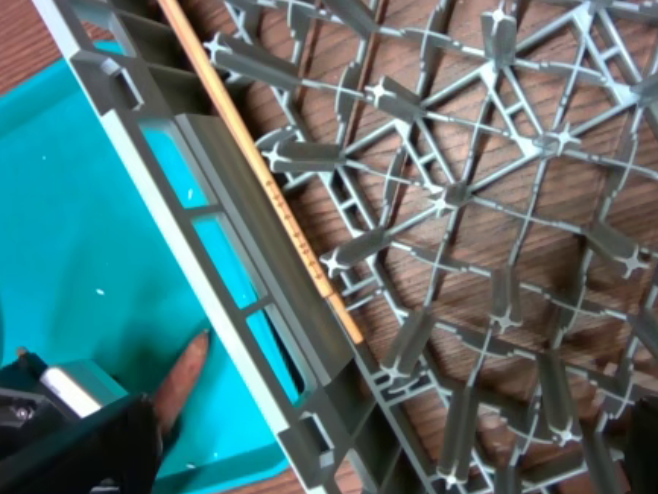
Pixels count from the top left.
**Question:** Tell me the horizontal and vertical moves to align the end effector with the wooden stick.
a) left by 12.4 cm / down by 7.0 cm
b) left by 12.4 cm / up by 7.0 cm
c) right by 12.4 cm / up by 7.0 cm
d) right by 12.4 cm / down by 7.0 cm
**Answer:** b

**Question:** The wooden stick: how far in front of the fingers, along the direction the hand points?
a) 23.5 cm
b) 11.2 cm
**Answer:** a

